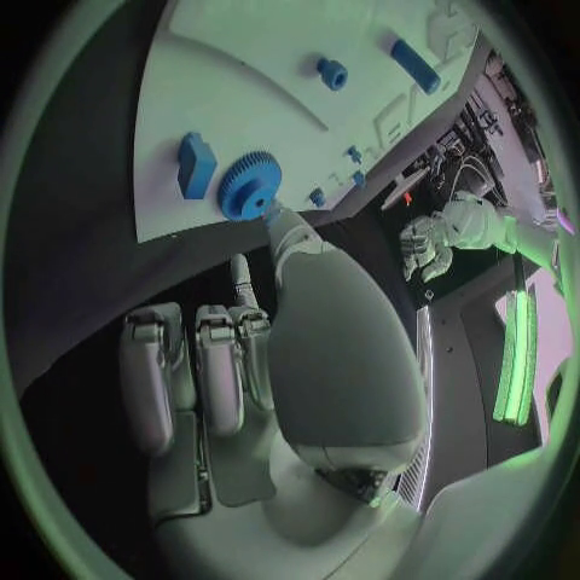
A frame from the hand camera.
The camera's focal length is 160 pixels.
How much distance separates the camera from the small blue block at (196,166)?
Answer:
roughly 6.2 cm
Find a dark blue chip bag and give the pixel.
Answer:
I can't spot any dark blue chip bag.
